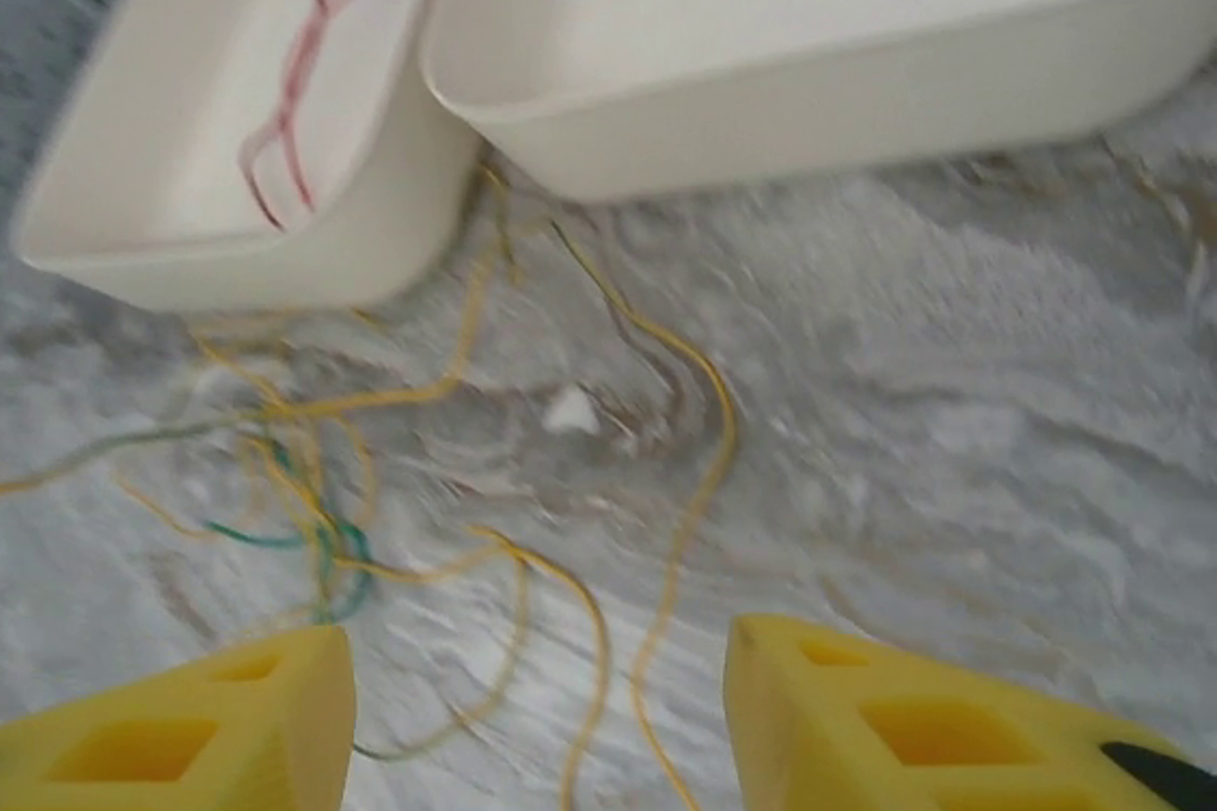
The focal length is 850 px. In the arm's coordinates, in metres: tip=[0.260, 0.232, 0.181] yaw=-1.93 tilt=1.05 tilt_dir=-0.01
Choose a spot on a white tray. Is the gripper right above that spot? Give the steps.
White tray: pixel (695, 5)
Spot straight below the gripper: (867, 742)
Error right in the picture ~ -0.011 m
Error up in the picture ~ 0.285 m
Picture right, in the arm's axes = (cos(yaw), sin(yaw)) = (cos(-1.93), sin(-1.93)) = (-0.352, -0.936)
Picture up, in the arm's axes = (-sin(yaw), cos(yaw)) = (0.936, -0.352)
Move = error right * picture right + error up * picture up = -0.011 * (-0.352, -0.936) + 0.285 * (0.936, -0.352) = (0.271, -0.090) m
New position = tip + move = (0.260, 0.232) + (0.271, -0.090) = (0.531, 0.142) m
Distance to move = sqrt(0.271**2 + (-0.090)**2) = 0.286 m
Lined up (within 0.02 m)? 0.286 >= 0.02, so no
